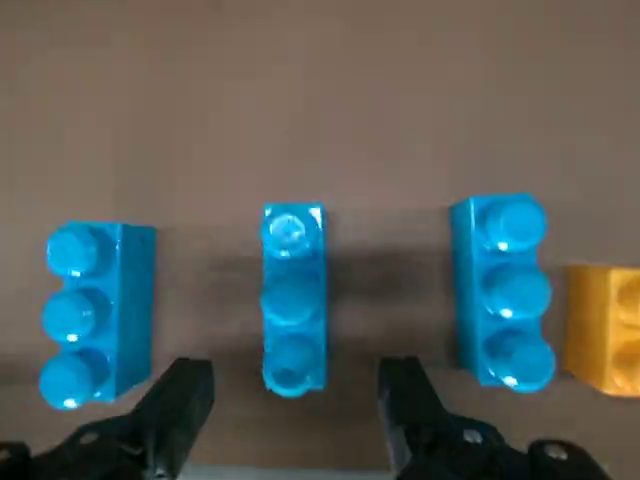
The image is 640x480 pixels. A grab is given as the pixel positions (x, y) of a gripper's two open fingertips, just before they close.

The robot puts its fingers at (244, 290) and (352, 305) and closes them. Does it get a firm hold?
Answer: Yes

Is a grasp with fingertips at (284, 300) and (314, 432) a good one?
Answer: No

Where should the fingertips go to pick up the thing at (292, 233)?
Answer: [[249, 292], [346, 292]]

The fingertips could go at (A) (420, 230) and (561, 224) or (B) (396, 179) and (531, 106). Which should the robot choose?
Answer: A

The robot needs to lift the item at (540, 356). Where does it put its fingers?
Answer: [[425, 311], [567, 286]]

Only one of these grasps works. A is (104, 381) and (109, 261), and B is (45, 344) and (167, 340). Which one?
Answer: B

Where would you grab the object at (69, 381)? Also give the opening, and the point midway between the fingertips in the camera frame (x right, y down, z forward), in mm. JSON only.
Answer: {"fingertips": [[54, 291], [165, 314]], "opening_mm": 66, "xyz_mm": [-120, 33, 216]}

